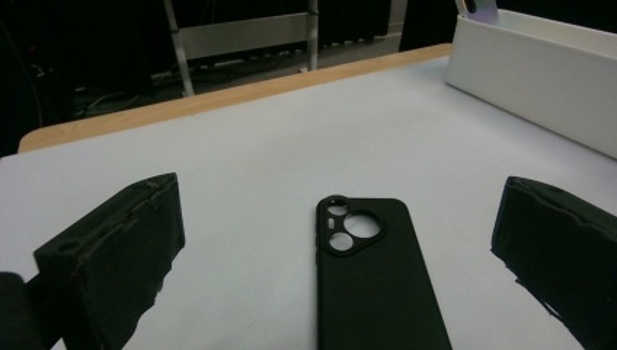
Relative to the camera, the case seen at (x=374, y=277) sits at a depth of 214 millimetres.
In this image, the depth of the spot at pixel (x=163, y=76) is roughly 1927 millimetres.
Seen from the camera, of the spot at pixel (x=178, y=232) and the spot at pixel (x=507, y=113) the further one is the spot at pixel (x=507, y=113).
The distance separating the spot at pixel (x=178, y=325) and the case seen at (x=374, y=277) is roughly 130 millimetres.
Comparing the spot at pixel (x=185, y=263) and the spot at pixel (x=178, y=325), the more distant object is the spot at pixel (x=185, y=263).
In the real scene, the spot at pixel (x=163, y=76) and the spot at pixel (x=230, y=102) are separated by 1725 millimetres, point to point.
